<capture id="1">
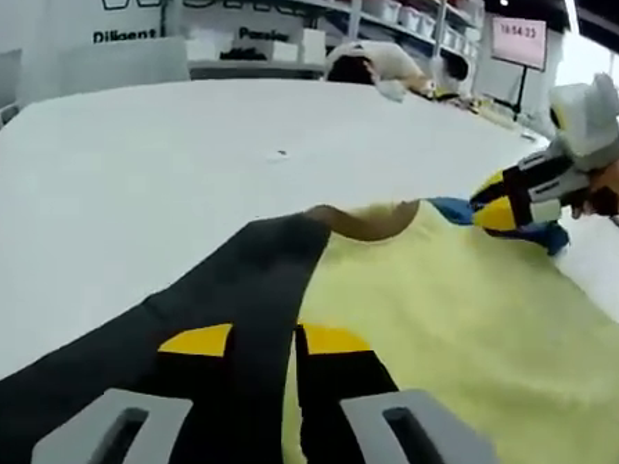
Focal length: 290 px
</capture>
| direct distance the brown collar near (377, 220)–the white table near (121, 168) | 274 mm |
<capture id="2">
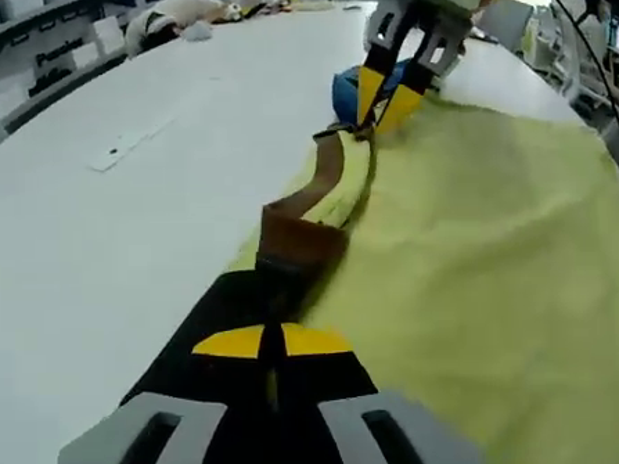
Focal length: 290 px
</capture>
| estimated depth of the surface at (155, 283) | 149 mm |
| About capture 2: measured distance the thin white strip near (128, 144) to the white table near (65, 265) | 169 mm |
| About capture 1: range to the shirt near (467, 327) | 173 mm |
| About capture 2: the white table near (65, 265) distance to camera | 156 mm |
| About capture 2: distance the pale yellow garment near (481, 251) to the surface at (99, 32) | 2485 mm |
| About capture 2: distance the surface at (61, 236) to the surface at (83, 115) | 358 mm |
